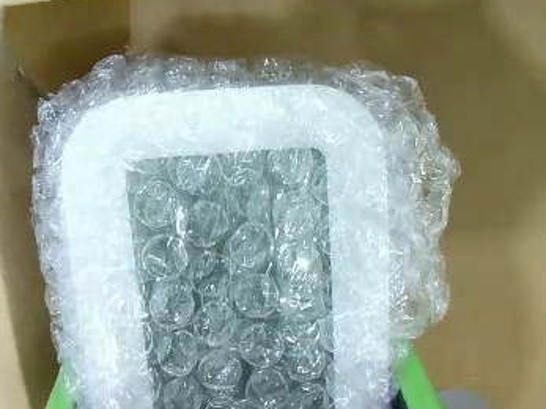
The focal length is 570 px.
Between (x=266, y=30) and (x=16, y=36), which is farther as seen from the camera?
(x=266, y=30)

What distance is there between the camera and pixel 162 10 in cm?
18.6

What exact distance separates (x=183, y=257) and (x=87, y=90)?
0.037m

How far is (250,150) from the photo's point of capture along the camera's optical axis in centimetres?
10.6

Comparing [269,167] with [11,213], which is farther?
[11,213]

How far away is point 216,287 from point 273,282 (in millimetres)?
11

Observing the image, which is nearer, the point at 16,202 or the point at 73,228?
the point at 73,228

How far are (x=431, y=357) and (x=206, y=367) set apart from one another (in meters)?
0.125

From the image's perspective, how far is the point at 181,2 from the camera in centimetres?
18.4

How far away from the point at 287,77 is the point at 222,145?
0.018m

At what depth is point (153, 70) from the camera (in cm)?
10.7

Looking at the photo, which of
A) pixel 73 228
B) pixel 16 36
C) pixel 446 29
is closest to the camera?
pixel 73 228

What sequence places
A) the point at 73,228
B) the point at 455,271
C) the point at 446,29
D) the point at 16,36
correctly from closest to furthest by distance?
the point at 73,228 < the point at 16,36 < the point at 446,29 < the point at 455,271

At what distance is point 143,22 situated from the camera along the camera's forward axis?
18.8 centimetres

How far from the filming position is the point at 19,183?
0.135 m

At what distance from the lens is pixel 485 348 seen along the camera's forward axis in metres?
0.204

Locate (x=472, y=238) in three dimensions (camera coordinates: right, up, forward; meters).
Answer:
(0.071, -0.012, 0.194)

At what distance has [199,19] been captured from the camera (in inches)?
7.30

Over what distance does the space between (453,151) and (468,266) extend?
0.138 feet

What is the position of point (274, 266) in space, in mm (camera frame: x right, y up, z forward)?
(0, -12, 109)

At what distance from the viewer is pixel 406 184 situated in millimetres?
112

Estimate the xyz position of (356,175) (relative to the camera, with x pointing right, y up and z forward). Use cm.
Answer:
(1.6, 0.6, 10.9)

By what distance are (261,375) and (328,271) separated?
0.025m
